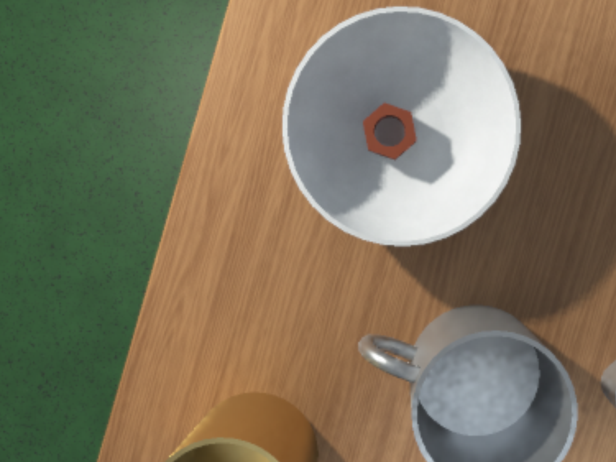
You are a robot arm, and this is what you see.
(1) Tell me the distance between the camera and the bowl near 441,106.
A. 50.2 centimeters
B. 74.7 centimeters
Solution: A. 50.2 centimeters
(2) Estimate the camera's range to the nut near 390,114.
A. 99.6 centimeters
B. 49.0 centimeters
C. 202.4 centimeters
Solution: B. 49.0 centimeters
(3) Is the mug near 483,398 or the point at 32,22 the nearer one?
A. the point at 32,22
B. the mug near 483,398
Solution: B. the mug near 483,398
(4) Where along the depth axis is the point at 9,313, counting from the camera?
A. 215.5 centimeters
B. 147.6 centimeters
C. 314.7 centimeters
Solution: B. 147.6 centimeters
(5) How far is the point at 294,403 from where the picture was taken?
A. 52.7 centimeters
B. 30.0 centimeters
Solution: A. 52.7 centimeters
